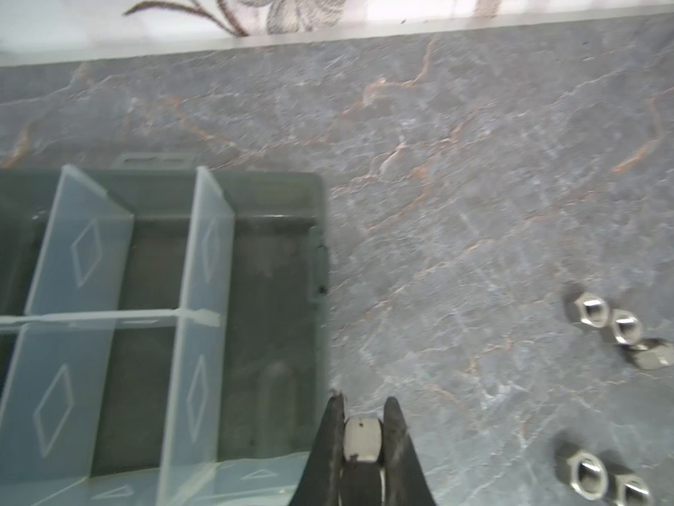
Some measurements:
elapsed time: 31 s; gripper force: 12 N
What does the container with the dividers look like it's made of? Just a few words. Translucent plastic
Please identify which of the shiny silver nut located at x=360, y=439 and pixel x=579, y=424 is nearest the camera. The shiny silver nut located at x=360, y=439.
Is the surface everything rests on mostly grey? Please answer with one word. Yes
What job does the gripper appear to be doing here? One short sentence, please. It seems to be sorting metal nuts into a compartment box.
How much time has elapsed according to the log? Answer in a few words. 31 seconds
